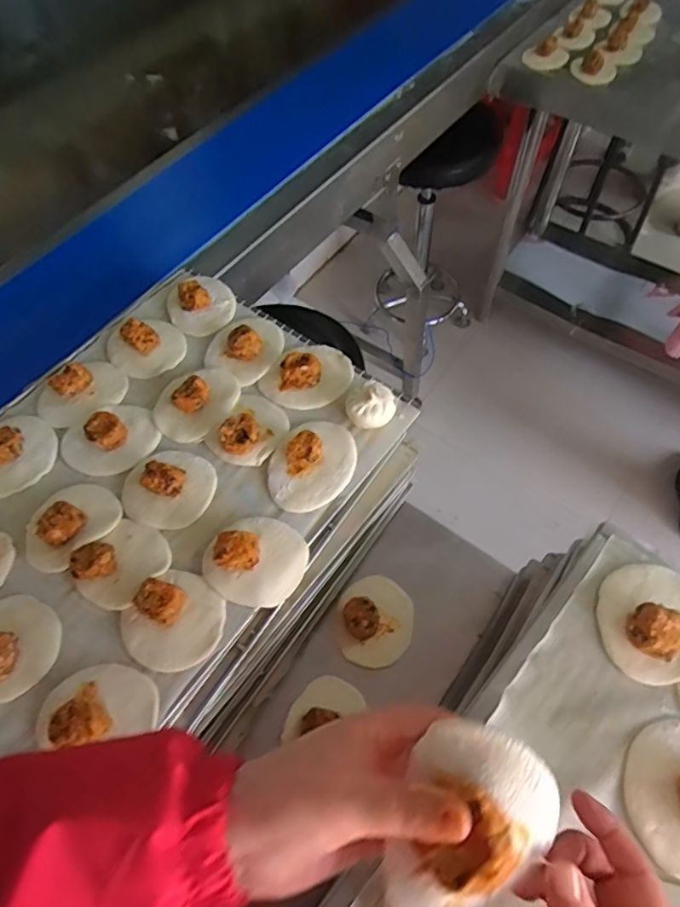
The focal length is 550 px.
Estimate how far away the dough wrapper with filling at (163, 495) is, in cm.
57.3
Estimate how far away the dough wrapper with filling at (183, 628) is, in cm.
50.6
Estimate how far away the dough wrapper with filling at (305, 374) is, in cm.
64.2
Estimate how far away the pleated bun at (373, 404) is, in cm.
61.0
